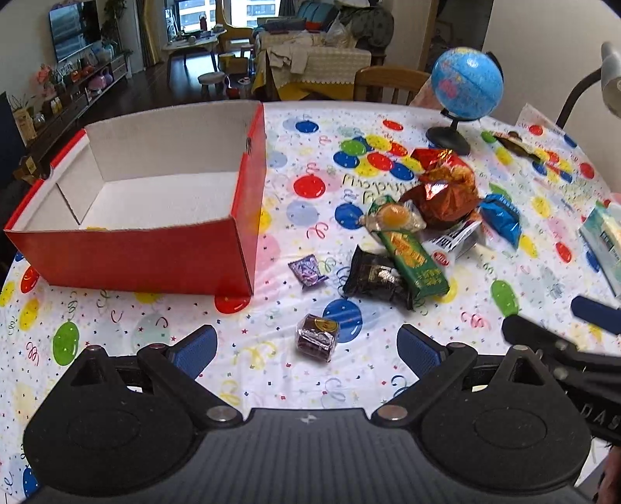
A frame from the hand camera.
proximity winner the small dark wrapped sweet at pixel column 317, row 337 vs the small purple candy at pixel column 309, row 270: the small dark wrapped sweet
camera-to-blue packet at pixel column 501, row 221 distance: 33.9cm
depth at the green packet at pixel column 415, row 259: 27.0cm
distance from camera to the orange foil bag at pixel column 446, row 201: 29.9cm
distance from camera to the spot at pixel column 213, row 21: 308.8cm
the red box at pixel column 147, row 255 z-depth: 21.3cm
nearest pick (the black packet at pixel column 372, row 275, the spot at pixel column 430, row 38): the black packet at pixel column 372, row 275
